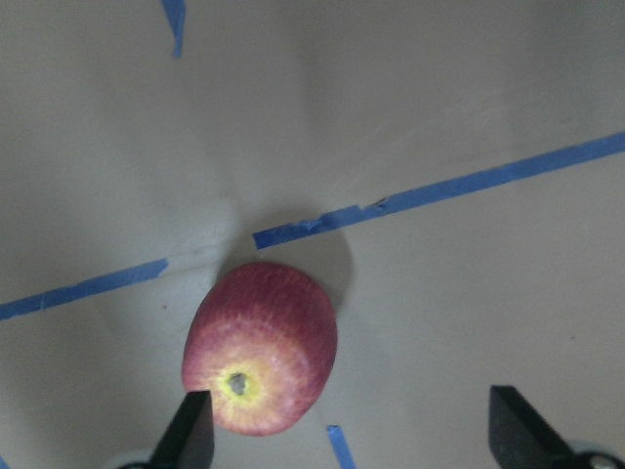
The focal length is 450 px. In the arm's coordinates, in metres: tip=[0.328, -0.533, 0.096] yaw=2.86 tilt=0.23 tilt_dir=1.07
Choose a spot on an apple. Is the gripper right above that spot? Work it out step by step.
Apple: at (261, 344)
Spot straight below the gripper: (345, 285)
Error right in the image ~ -0.036 m
Error up in the image ~ 0.000 m
Image right, in the arm's axes = (cos(yaw), sin(yaw)) = (cos(2.86), sin(2.86)) = (-0.961, 0.278)
Image up, in the arm's axes = (-sin(yaw), cos(yaw)) = (-0.278, -0.961)
Move = error right * image right + error up * image up = -0.036 * (-0.961, 0.278) + 0.000 * (-0.278, -0.961) = (0.035, -0.010) m
Goal = tip + move = (0.328, -0.533) + (0.035, -0.010) = (0.363, -0.543) m
Distance to move = sqrt(0.035**2 + (-0.010)**2) = 0.036 m
Lined up (within 0.02 m)? 0.036 >= 0.02, so no
